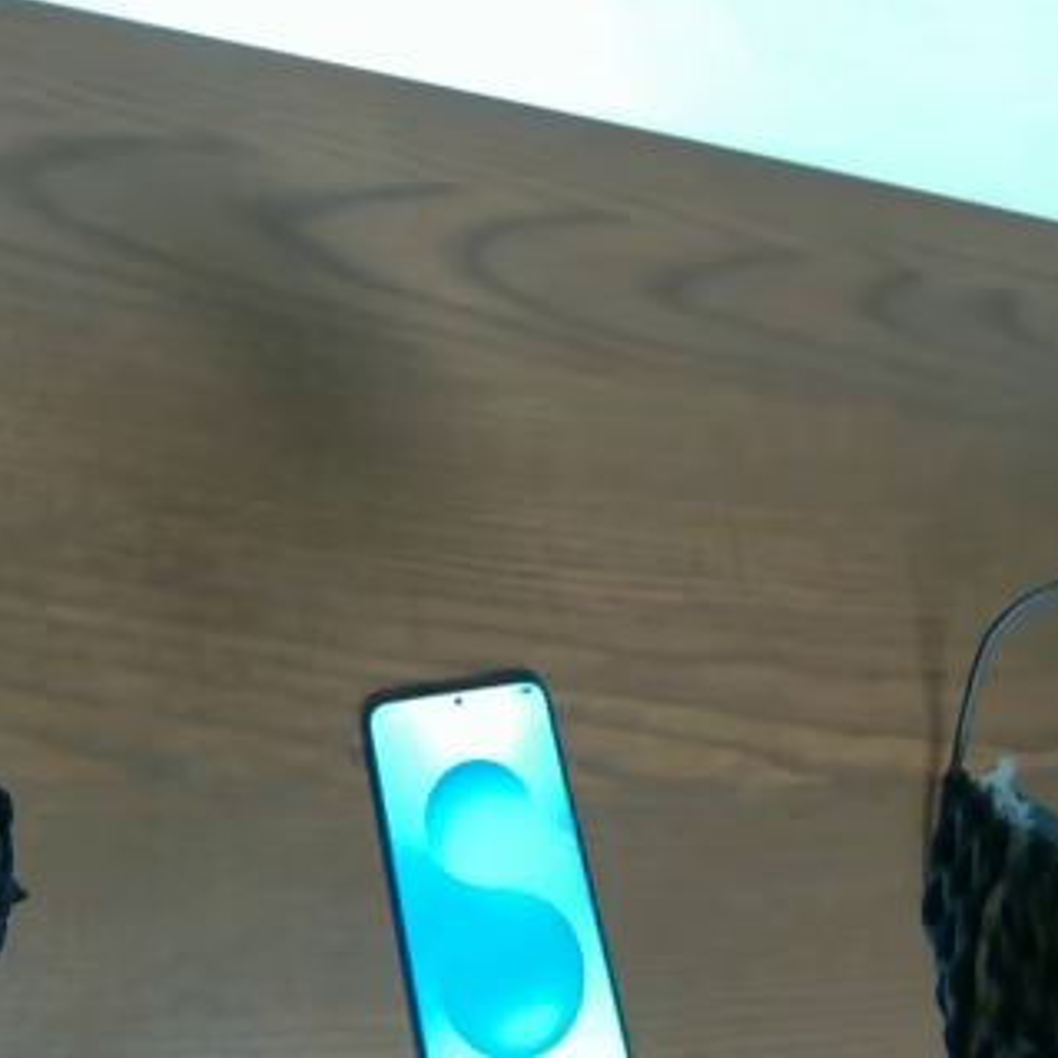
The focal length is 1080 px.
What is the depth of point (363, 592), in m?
0.432
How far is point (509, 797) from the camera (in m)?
0.407
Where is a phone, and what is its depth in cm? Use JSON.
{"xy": [505, 956], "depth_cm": 38.3}
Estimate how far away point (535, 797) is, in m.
0.411
